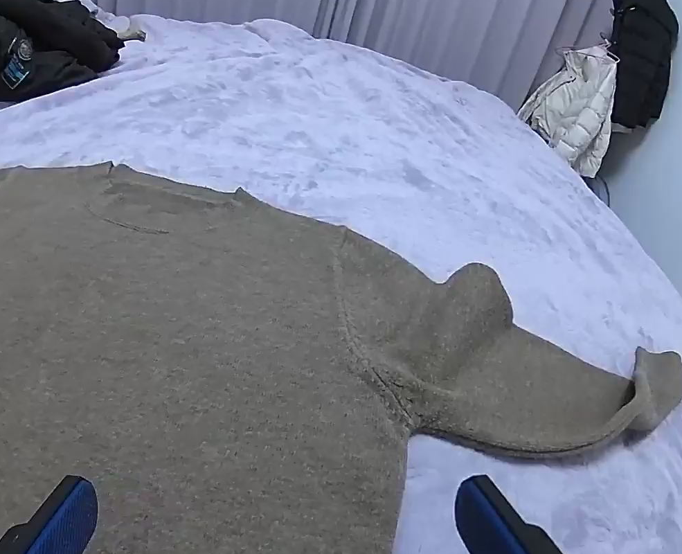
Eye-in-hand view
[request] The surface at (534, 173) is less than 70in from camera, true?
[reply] yes
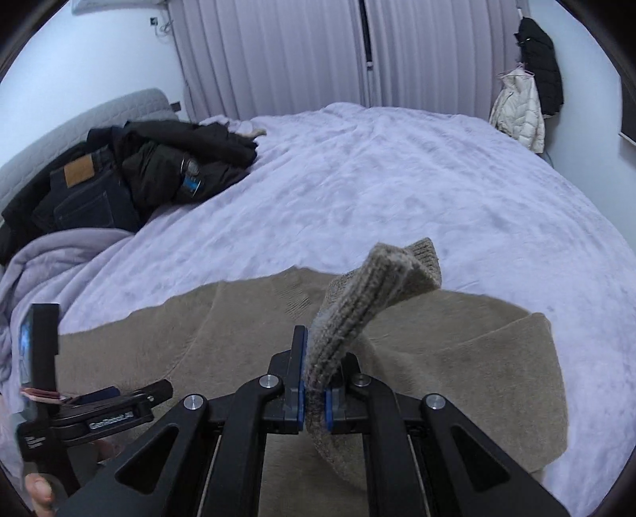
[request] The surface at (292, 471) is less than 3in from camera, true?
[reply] no
